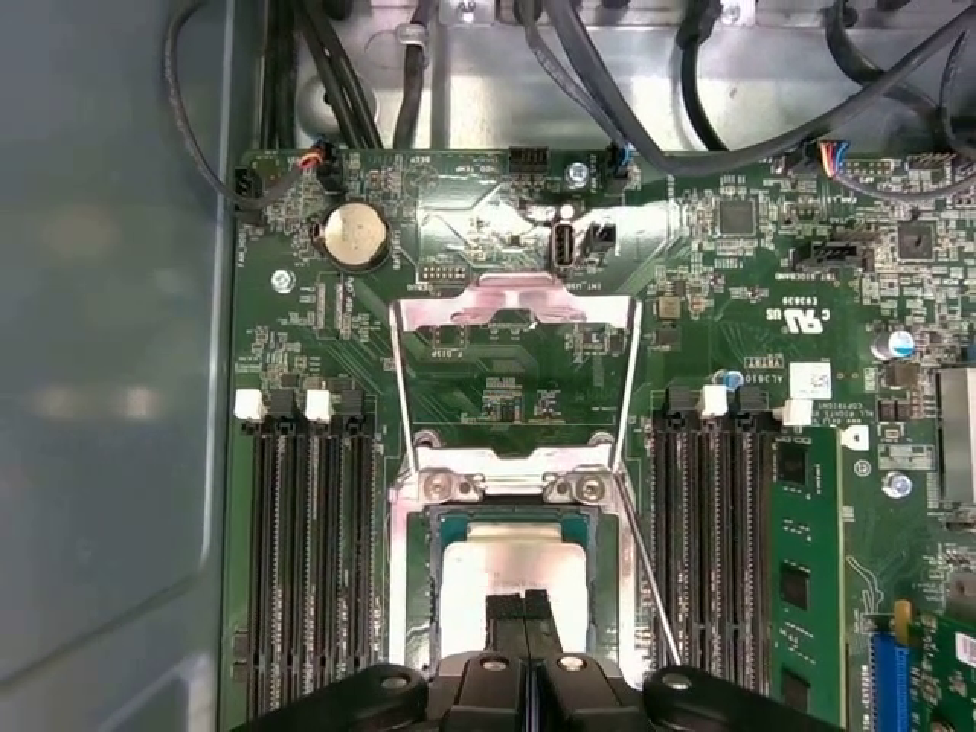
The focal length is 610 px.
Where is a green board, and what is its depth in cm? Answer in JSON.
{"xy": [760, 273], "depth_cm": 19.4}
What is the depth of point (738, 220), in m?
0.20
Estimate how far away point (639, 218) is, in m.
0.20
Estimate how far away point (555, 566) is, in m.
0.18
